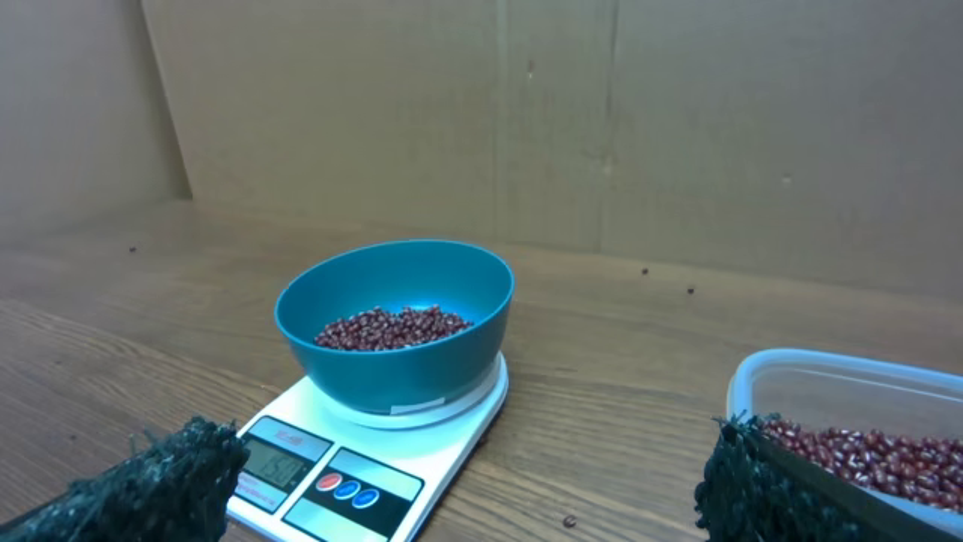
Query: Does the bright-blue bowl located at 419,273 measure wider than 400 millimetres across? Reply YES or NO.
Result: NO.
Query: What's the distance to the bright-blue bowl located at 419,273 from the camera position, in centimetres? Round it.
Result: About 43 centimetres.
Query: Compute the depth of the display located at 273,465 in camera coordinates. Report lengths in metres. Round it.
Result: 0.32 metres.
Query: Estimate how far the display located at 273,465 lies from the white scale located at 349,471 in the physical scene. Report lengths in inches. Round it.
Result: Roughly 2 inches in a straight line.
